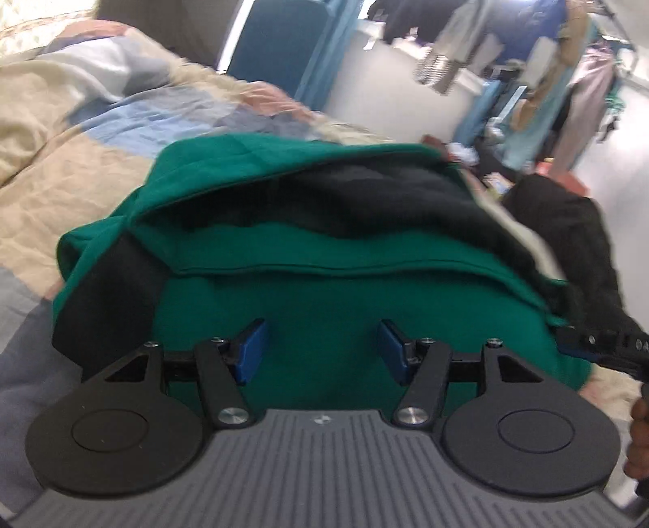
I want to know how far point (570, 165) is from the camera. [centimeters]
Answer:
It's about 141.0 cm away.
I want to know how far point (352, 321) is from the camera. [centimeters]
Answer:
It's about 14.7 cm away.
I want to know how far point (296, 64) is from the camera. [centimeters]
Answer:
It's about 129.9 cm away.
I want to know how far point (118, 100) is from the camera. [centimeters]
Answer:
It's about 45.3 cm away.
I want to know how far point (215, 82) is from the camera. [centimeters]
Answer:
It's about 69.9 cm away.
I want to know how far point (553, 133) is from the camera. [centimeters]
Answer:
It's about 148.0 cm away.
